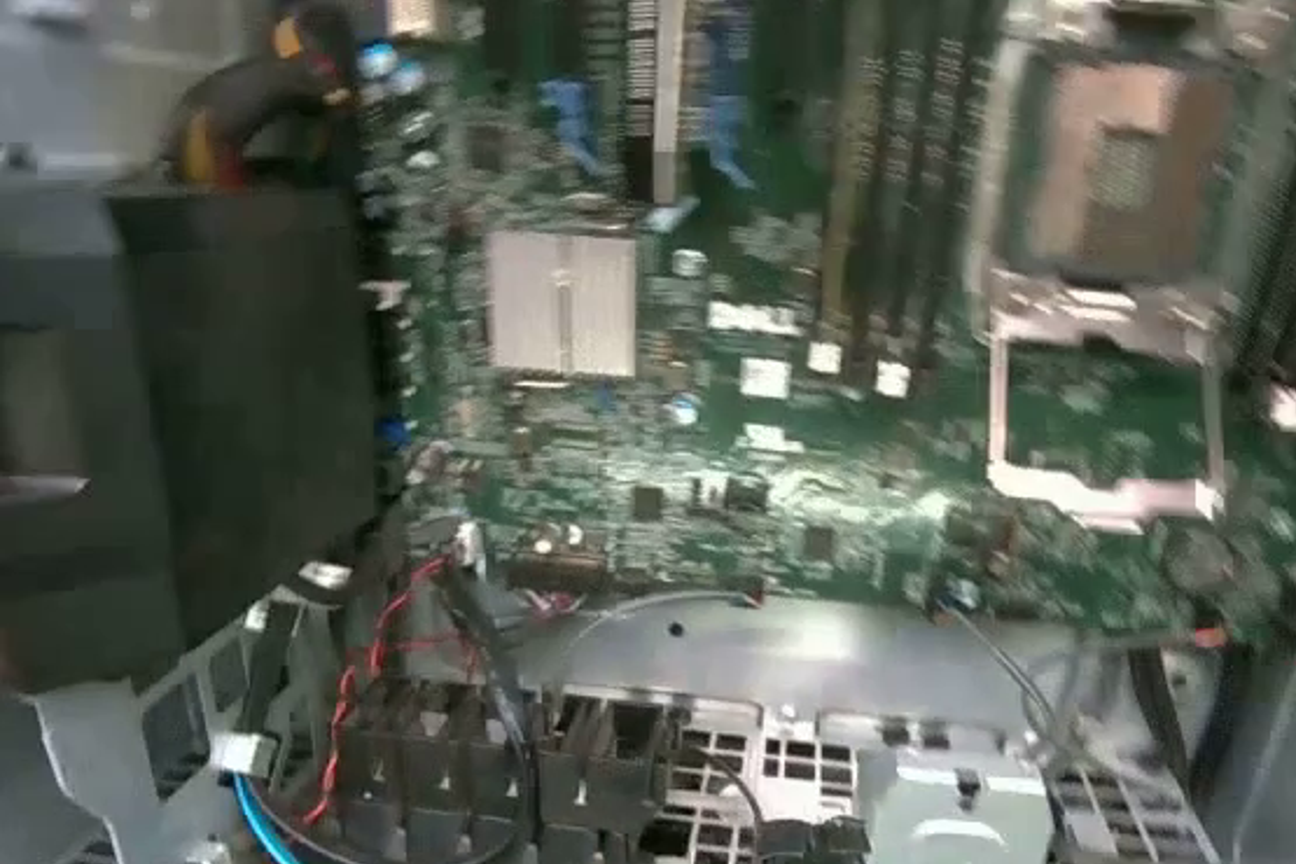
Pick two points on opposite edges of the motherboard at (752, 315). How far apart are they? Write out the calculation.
True size ≈ 25.8 cm
Endpoints: (386, 315), (1238, 315)
Apparent size = 1238 − 386 = 852 px
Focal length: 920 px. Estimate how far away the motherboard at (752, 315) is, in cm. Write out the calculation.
Distance from the camera = focal length × true size / apparent size = 920 × 25.8 / 852 = 27.9 cm
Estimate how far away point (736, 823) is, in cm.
30.2
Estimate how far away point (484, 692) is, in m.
0.282
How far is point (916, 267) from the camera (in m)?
0.267
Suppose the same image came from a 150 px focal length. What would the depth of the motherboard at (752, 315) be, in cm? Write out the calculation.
Distance from the camera = focal length × true size / apparent size = 150 × 25.8 / 852 = 4.5 cm
